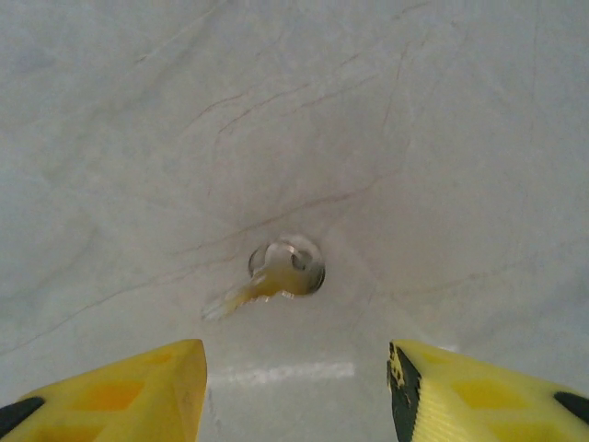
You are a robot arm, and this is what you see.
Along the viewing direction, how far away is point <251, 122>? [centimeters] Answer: About 10.2 cm
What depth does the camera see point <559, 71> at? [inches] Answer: About 3.5 in
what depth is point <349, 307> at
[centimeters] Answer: About 11.1 cm
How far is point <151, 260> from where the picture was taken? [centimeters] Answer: About 11.8 cm
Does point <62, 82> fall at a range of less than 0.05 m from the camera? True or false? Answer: False
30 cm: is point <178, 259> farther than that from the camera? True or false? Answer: False
